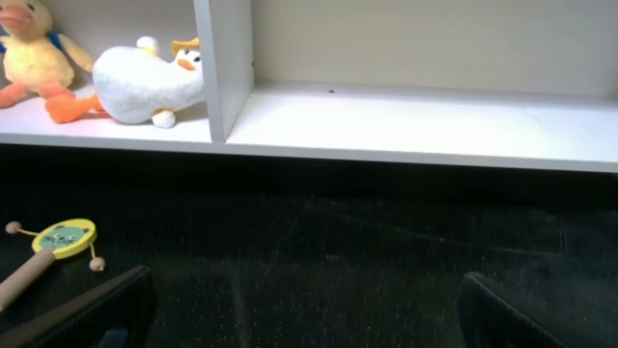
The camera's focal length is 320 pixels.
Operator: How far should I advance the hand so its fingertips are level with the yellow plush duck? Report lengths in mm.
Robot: 298 millimeters
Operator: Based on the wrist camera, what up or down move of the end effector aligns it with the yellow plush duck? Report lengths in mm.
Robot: 9 millimeters up
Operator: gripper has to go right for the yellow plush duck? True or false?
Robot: false
